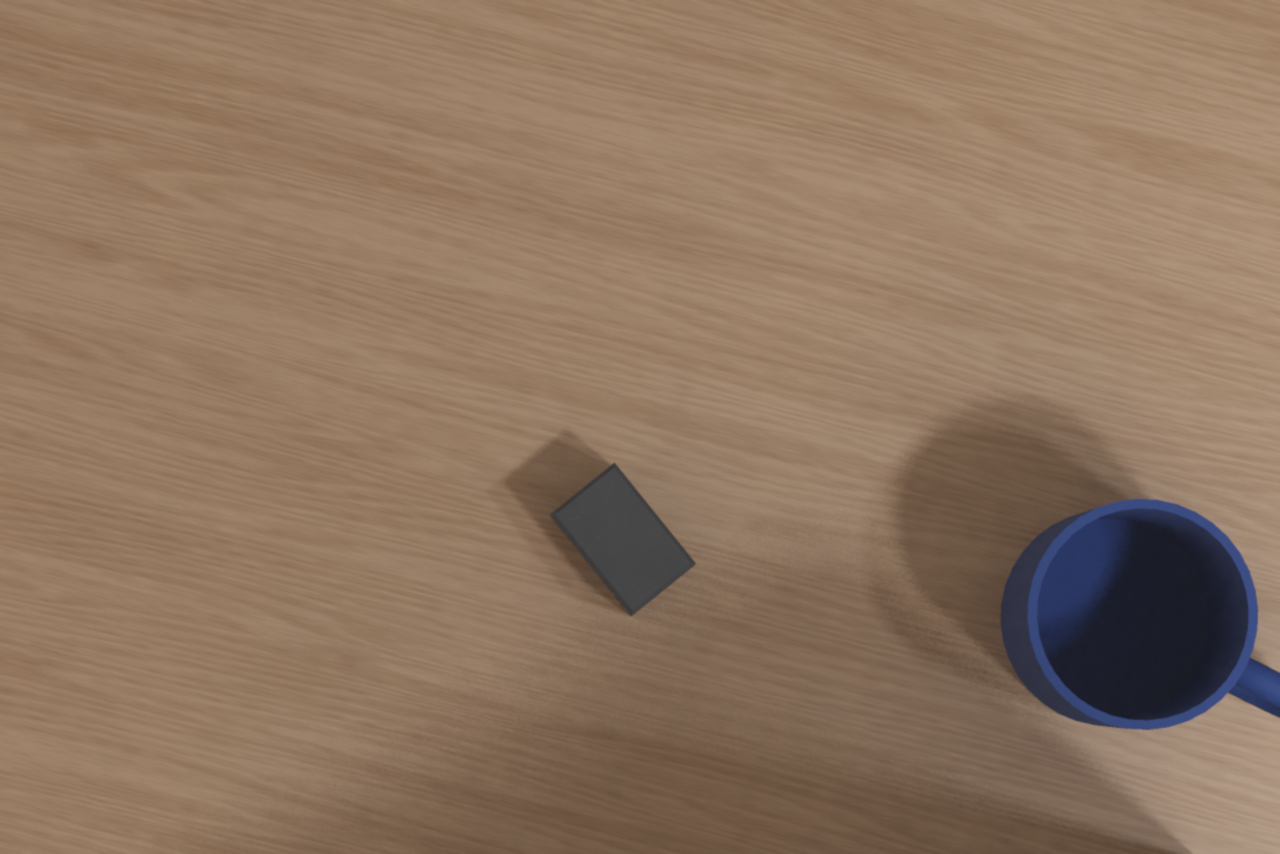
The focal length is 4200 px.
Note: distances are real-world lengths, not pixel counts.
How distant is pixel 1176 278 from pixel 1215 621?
0.385ft

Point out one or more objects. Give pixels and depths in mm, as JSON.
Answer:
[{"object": "block", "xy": [622, 539], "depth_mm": 1373}]

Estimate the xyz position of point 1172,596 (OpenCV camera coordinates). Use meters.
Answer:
(0.178, 0.057, 1.402)

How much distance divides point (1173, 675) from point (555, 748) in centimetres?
20.7

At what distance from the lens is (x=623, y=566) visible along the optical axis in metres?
1.373

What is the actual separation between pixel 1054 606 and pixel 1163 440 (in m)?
0.067

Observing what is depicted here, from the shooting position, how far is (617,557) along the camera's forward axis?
4.504ft

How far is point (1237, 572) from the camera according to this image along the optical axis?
132.2 cm

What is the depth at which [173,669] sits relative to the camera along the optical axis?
1.402 metres

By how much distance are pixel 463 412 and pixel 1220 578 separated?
25.7cm

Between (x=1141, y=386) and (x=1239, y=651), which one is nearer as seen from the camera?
(x=1239, y=651)

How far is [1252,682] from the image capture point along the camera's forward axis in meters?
1.327

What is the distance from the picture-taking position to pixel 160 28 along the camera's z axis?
1.414 meters

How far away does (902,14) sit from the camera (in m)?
1.417

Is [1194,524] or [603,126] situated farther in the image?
[603,126]

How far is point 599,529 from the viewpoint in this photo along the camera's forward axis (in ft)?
4.506

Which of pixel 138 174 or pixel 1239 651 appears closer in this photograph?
pixel 1239 651

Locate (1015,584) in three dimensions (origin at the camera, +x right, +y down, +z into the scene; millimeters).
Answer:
(122, 51, 1370)
